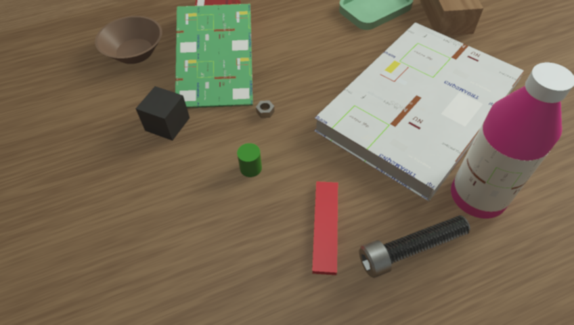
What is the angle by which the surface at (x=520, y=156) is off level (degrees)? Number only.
90
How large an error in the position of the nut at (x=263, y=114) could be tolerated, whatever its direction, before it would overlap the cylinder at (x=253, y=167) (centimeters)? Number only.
6.2
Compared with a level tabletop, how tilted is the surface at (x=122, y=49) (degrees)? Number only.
1
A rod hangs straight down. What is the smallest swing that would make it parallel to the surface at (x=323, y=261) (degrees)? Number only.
90
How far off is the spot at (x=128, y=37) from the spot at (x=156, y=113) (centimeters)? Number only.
19.4
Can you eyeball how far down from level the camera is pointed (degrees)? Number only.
54
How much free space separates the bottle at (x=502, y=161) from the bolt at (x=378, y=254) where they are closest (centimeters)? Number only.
2.0
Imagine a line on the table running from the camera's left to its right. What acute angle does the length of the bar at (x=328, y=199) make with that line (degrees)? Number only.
86
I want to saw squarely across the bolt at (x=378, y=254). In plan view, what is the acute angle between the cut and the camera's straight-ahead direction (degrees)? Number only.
21
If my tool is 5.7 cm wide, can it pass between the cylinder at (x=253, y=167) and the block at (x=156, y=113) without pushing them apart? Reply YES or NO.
YES
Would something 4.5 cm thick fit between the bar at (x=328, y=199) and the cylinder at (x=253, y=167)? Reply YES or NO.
YES
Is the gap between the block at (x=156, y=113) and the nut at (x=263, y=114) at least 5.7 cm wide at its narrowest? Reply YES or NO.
YES
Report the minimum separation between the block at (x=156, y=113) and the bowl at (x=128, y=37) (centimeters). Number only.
7.8
